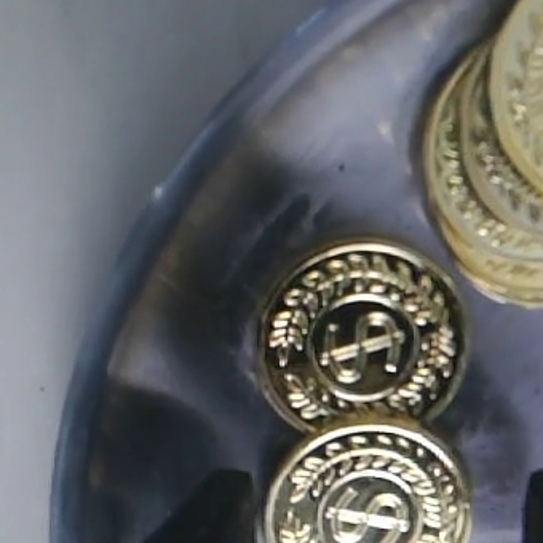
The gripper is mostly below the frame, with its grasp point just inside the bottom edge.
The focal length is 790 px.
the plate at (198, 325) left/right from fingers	Left: 30mm
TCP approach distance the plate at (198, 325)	12mm
